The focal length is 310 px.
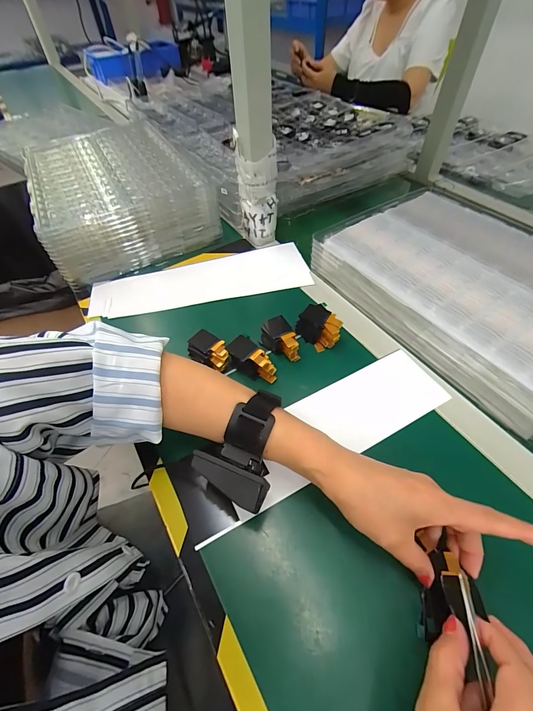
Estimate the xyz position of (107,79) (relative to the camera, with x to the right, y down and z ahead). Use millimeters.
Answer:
(-650, -1125, 1277)

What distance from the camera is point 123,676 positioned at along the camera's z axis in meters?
0.248

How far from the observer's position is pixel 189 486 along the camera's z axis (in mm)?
316

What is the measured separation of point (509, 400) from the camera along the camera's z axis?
1.066 ft

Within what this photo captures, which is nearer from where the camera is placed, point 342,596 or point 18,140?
point 342,596

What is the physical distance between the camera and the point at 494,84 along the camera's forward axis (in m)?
1.067

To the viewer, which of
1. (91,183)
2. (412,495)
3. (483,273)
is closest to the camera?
(412,495)

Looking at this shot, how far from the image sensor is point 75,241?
46.0 centimetres

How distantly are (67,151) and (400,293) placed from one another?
714 mm

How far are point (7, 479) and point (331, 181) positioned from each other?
2.149 feet

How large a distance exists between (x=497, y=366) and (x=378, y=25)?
146.4 centimetres

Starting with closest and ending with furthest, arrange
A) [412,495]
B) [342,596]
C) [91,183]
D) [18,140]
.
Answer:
[412,495] → [342,596] → [91,183] → [18,140]

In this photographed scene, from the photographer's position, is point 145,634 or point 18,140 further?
point 18,140

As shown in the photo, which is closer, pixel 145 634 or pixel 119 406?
pixel 119 406

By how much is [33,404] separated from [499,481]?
0.411m

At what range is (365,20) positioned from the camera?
1136 millimetres

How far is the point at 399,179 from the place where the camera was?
706 millimetres

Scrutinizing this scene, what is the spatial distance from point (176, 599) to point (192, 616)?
32mm

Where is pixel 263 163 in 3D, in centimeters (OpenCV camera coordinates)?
(-0.5, -27.9, 45.5)

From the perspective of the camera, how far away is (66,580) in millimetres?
224

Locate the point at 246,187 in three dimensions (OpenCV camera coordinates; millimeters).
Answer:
(-31, -258, 481)

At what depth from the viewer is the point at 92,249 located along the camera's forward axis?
483mm

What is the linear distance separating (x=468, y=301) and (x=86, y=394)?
0.410 meters
